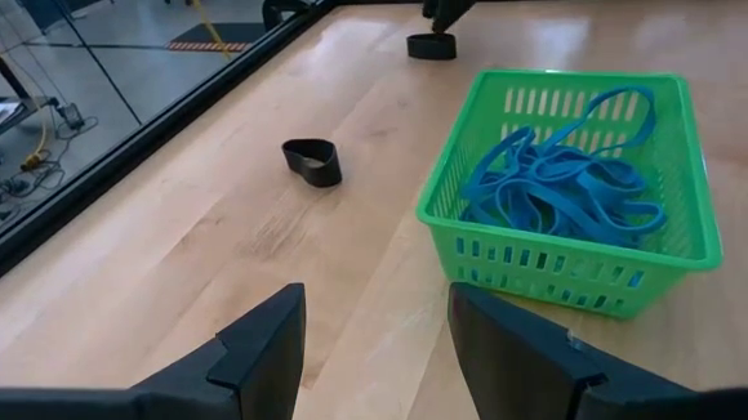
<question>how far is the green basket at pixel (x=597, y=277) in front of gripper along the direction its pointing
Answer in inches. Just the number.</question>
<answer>2.3</answer>
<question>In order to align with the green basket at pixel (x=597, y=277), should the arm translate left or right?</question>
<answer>right</answer>
